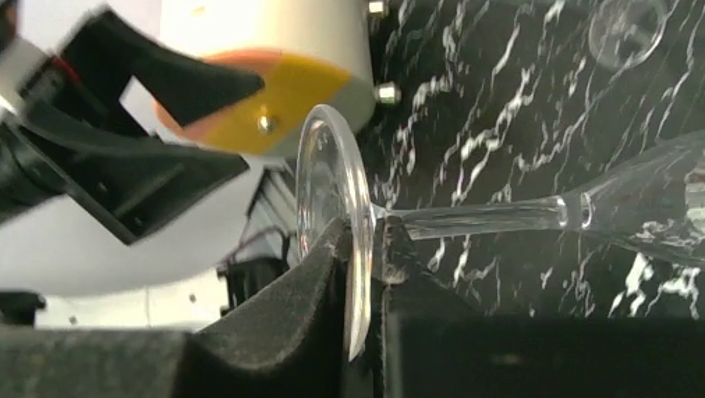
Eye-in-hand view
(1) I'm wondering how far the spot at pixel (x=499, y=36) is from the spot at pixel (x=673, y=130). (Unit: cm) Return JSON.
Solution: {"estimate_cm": 21.5}
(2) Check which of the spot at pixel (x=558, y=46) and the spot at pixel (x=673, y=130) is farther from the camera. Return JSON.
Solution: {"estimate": "spot at pixel (x=558, y=46)"}
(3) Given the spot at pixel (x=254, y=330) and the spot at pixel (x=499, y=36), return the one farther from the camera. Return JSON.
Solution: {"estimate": "spot at pixel (x=499, y=36)"}
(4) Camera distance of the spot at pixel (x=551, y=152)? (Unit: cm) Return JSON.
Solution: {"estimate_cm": 51.9}
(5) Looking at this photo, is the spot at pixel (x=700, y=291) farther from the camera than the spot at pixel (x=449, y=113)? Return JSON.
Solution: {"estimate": false}
